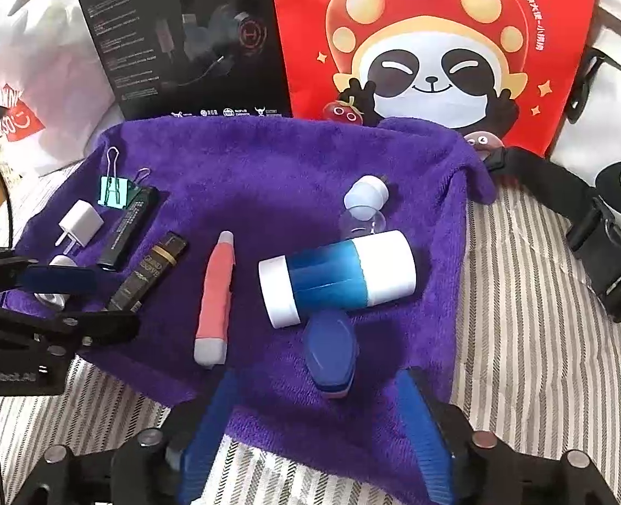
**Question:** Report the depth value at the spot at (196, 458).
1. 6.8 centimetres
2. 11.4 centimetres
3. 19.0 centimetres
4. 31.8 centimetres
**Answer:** 1. 6.8 centimetres

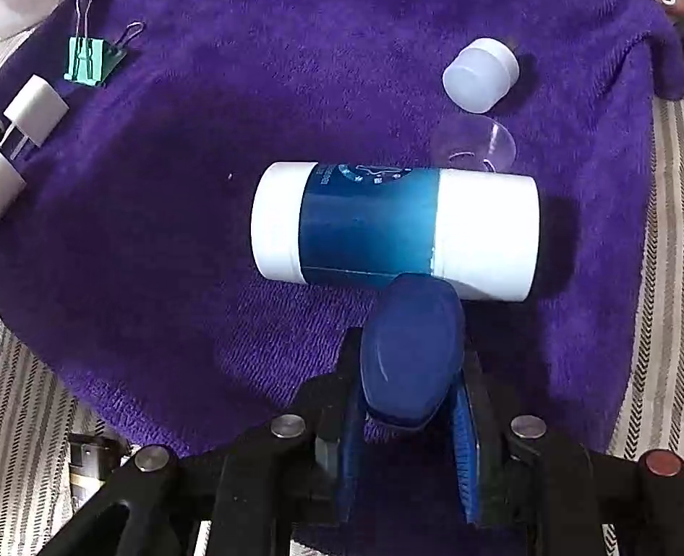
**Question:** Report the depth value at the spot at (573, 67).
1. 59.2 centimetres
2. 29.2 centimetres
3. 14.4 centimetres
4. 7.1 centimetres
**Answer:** 3. 14.4 centimetres

